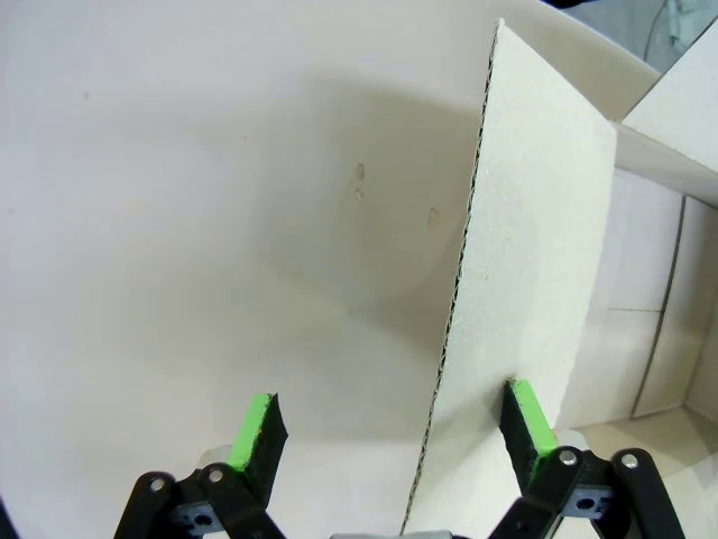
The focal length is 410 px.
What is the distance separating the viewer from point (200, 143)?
0.230 metres

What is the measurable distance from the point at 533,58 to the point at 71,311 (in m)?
0.303

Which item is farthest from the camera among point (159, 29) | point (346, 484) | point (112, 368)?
point (346, 484)

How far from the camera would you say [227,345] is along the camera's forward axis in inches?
10.29

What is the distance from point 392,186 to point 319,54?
99 millimetres

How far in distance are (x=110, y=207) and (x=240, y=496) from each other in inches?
8.53

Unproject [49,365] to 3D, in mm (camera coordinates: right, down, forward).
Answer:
(-233, 68, 239)

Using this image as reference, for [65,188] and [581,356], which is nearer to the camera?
[65,188]

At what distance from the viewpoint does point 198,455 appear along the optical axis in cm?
27.6

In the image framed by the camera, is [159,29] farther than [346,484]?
No

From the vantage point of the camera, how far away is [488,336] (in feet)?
0.417

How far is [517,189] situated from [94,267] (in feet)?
0.833

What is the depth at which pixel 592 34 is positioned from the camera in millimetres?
259

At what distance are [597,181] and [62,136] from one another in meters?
0.309

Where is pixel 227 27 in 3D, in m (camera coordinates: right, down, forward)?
(-0.083, -0.157, 0.215)

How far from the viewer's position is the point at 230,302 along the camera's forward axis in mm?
256

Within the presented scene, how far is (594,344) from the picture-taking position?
1.055 feet

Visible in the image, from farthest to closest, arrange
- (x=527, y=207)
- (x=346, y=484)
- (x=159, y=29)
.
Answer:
(x=346, y=484), (x=159, y=29), (x=527, y=207)

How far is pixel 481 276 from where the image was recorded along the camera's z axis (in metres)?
0.120

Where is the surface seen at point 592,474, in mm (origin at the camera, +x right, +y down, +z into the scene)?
(62, 53, 87)

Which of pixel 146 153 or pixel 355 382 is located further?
pixel 355 382

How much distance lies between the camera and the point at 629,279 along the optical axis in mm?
315

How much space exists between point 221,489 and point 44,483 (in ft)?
1.105
